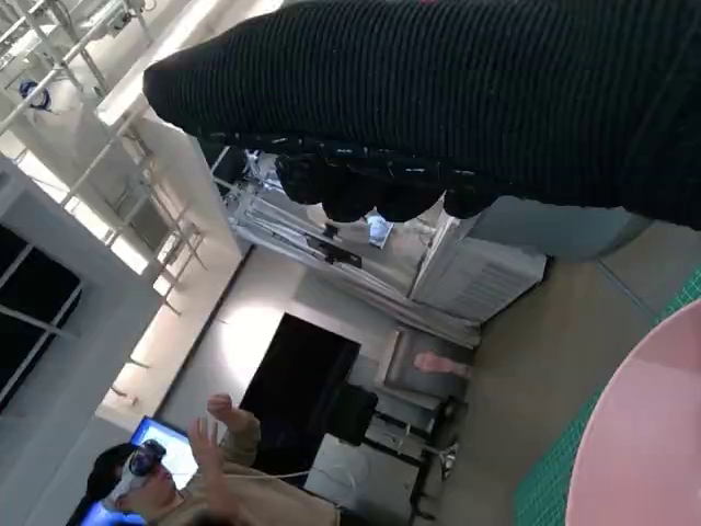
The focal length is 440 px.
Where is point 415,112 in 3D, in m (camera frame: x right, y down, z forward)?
(0.012, -0.026, 0.076)

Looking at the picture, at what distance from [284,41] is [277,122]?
15 millimetres

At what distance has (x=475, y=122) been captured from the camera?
73mm

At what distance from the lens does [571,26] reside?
6.6cm

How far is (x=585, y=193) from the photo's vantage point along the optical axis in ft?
0.240

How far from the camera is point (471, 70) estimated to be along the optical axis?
0.072 m

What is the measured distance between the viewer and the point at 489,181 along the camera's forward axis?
78 millimetres

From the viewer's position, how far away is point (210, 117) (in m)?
0.091

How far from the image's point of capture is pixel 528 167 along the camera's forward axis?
73 millimetres

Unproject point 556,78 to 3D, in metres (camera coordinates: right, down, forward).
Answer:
(0.032, -0.028, 0.067)

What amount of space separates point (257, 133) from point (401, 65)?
32 mm

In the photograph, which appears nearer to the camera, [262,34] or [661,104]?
[661,104]

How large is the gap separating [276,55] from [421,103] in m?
0.030

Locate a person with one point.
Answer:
(150,499)

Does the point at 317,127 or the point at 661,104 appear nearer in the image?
the point at 661,104

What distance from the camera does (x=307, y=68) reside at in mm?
81
